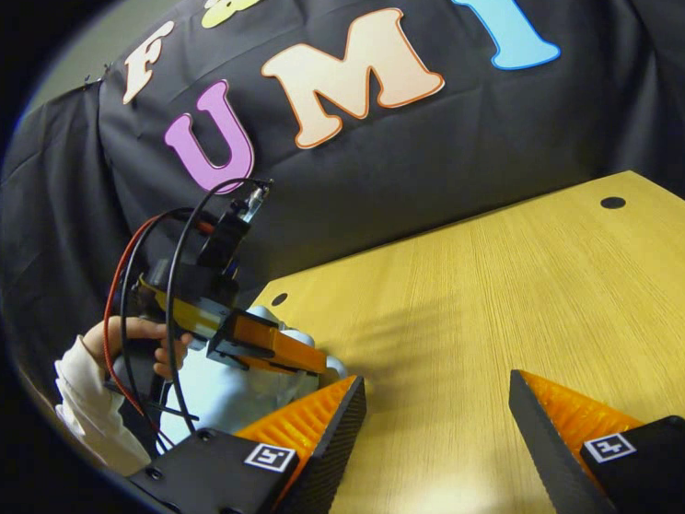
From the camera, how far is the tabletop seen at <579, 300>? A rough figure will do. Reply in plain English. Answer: 294 mm.
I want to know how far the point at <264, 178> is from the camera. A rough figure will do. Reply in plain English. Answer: The camera is 728 mm from the point at <264, 178>.
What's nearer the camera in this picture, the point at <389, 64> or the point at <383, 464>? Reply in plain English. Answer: The point at <383, 464> is the nearer one.
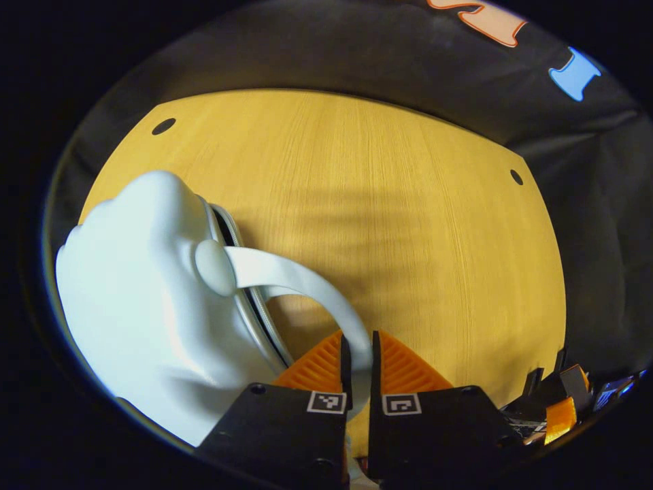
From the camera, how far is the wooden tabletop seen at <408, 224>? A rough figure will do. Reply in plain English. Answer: 308 mm.
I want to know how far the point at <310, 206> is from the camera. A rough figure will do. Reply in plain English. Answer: The camera is 296 mm from the point at <310, 206>.
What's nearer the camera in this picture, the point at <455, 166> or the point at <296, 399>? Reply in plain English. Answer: The point at <296, 399> is the nearer one.
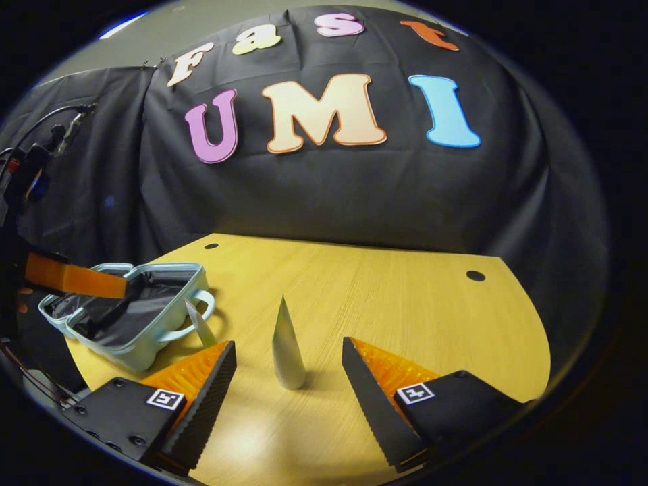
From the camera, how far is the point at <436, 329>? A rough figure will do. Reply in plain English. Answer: 294 mm.
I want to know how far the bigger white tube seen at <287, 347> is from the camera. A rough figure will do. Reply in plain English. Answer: The camera is 181 mm from the bigger white tube seen at <287, 347>.
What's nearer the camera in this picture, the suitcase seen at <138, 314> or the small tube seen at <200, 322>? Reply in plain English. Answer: The small tube is the nearer one.
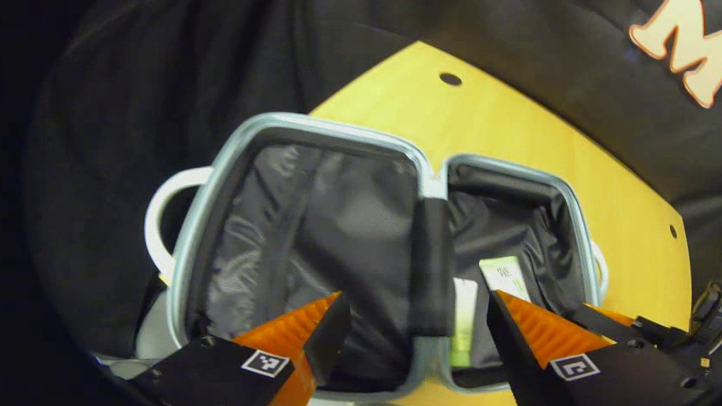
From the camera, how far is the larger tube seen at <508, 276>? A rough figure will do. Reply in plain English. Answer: 301 mm.
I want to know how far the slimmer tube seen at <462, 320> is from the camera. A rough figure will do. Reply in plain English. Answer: The camera is 260 mm from the slimmer tube seen at <462, 320>.
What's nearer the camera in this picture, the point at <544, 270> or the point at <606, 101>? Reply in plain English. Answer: The point at <544, 270> is the nearer one.
